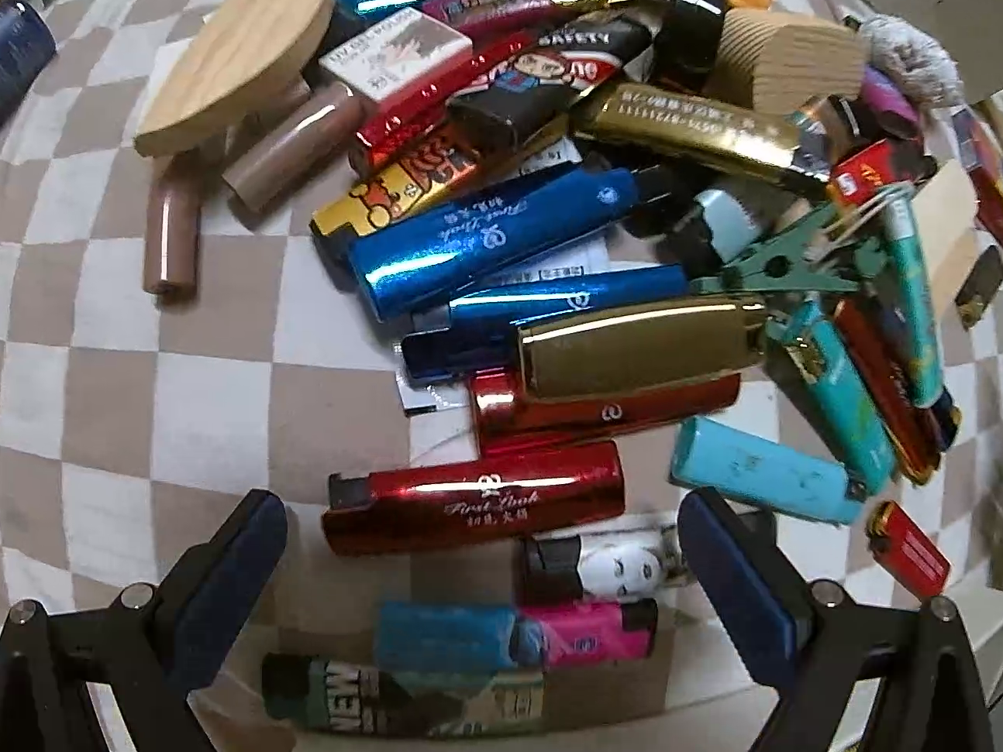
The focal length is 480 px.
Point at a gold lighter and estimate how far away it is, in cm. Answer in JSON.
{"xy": [684, 339], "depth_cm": 11.4}
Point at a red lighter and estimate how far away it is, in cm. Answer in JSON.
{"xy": [504, 496], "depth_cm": 11.6}
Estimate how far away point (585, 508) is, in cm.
11.8
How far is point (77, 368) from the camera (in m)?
0.11
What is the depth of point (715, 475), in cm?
12.0
